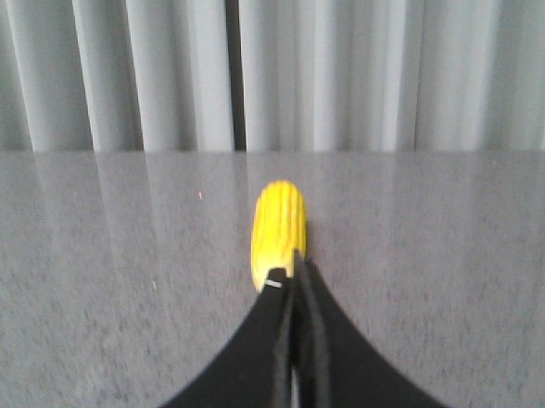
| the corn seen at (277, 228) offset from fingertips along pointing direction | 24.4 cm. |
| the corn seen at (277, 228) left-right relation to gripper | Left. |
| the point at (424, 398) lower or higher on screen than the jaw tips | Lower. |
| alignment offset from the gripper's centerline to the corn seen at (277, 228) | 1.2 cm to the left / 10.5 cm down. |
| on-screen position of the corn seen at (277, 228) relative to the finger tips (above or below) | Above. |
